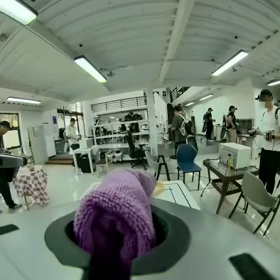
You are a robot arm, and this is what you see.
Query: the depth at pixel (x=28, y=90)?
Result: 1.995 meters
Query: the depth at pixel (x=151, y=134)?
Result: 3.933 meters
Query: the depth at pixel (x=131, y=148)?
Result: 3.347 meters
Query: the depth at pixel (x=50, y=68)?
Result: 1.736 meters
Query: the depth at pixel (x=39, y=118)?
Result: 3.976 meters
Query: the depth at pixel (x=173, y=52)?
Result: 1.953 meters
